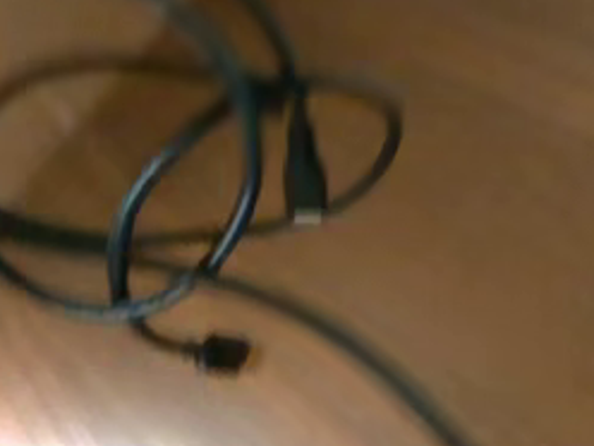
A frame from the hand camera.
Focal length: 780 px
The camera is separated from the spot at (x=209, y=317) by 0.767 m.
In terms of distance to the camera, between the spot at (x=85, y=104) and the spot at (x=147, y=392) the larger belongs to the spot at (x=85, y=104).
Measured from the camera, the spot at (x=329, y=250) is 0.727 m away.
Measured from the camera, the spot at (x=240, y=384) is 0.707 m away.
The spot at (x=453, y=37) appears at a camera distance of 0.775 m.
